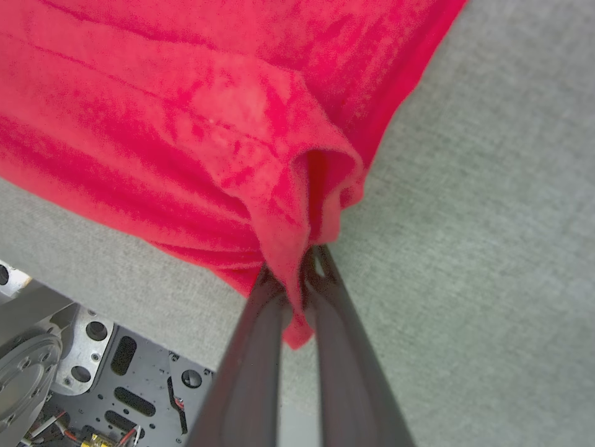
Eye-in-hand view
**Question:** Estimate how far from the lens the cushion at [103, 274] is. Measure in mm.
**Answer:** 124 millimetres.

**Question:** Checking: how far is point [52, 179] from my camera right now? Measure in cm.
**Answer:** 10.4 centimetres.

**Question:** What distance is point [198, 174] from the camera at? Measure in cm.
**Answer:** 9.8 centimetres.

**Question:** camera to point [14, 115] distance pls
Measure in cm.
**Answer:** 9.9 centimetres.

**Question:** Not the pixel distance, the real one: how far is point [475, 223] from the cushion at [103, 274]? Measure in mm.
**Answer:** 140 millimetres.

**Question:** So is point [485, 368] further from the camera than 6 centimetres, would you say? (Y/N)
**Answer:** Y.

